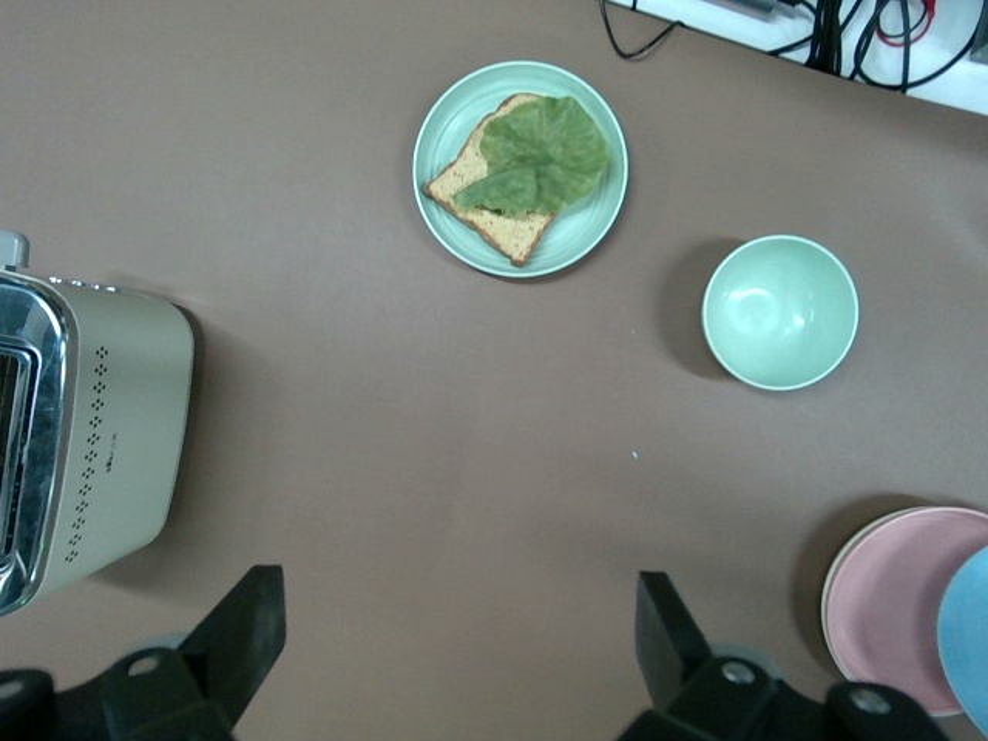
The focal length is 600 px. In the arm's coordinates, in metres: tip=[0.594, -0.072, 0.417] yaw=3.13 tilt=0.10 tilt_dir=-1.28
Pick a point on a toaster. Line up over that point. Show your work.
Toaster: pixel (93, 433)
Where the gripper would land: (502, 443)
Offset right in the image ≈ -0.306 m
Offset up in the image ≈ 0.028 m
Image right, in the arm's axes = (cos(yaw), sin(yaw)) = (cos(3.13), sin(3.13)) = (-1.000, 0.012)
Image up, in the arm's axes = (-sin(yaw), cos(yaw)) = (-0.012, -1.000)
Move = offset right × image right + offset up × image up = -0.306 × (-1.000, 0.012) + 0.028 × (-0.012, -1.000) = (0.306, -0.032) m
Goal = tip + move = (0.594, -0.072) + (0.306, -0.032) = (0.900, -0.104) m
Length of the move = √(0.306² + (-0.032)²) = 0.308 m
Lined up before moving (within 0.02 m)? 0.308 ≥ 0.02, so no
